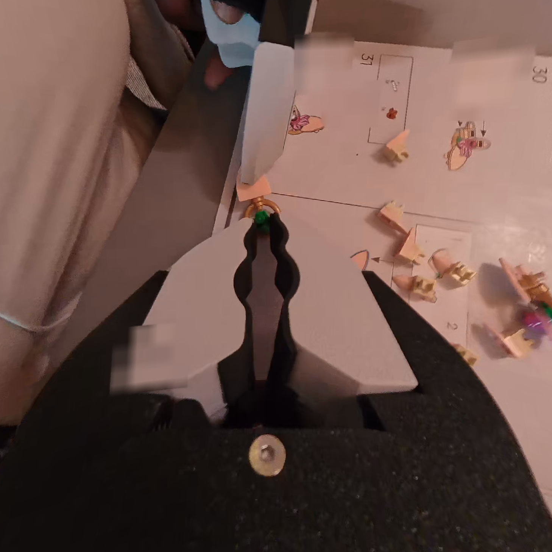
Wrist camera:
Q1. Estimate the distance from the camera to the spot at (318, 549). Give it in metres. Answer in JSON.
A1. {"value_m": 0.045}

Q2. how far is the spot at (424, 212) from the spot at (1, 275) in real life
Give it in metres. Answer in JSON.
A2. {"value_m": 0.171}

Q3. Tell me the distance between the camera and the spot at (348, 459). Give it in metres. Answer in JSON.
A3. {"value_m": 0.053}

